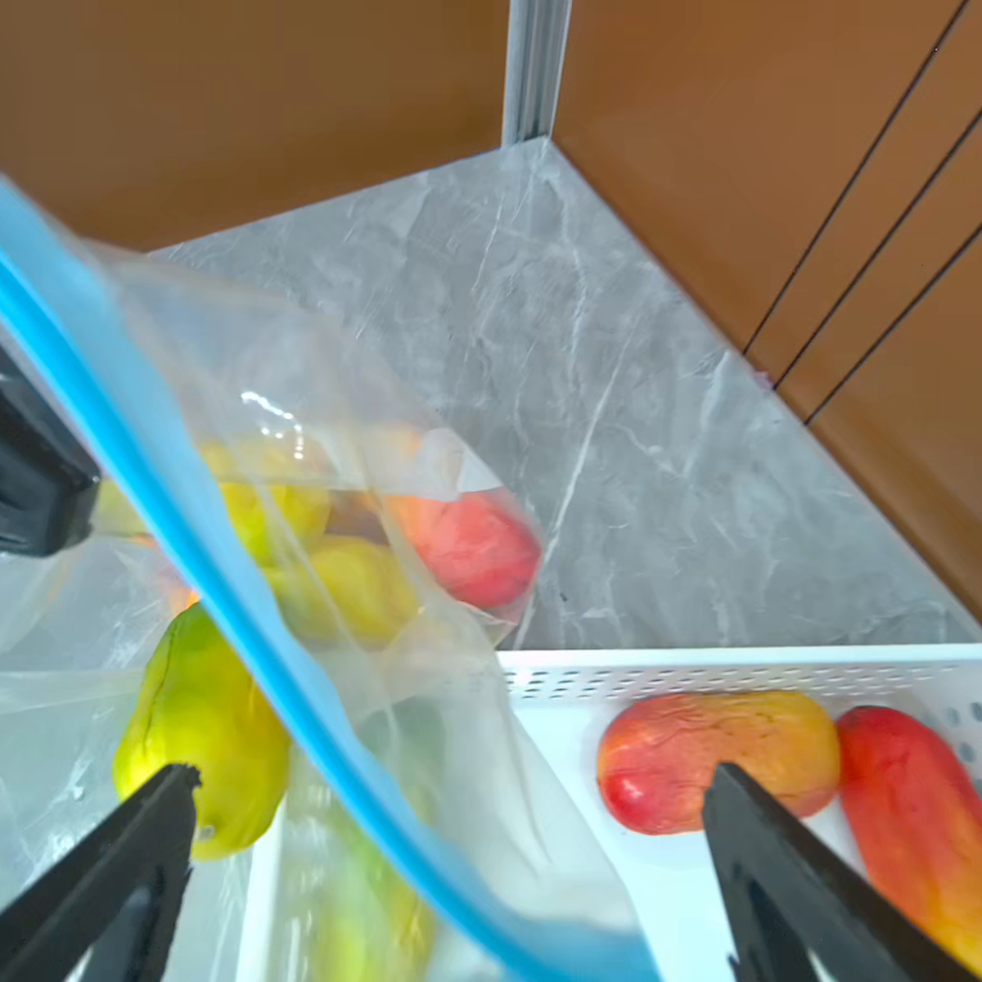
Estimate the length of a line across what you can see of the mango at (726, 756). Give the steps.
Real size: about 11.5 cm
Endpoints: (597, 773), (838, 743)
Apparent size = sqrt((838 - 597)^2 + (773 - 743)^2) = 243 px
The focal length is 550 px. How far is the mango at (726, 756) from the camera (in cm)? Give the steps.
Depth = focal length * real size / apparent size = 550 * 11.5 / 243 = 26.0 cm
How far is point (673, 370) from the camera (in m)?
0.430
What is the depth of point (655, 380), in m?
0.426
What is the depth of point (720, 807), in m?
0.090
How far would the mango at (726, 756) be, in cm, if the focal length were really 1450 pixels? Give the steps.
Depth = focal length * real size / apparent size = 1450 * 11.5 / 243 = 68.6 cm
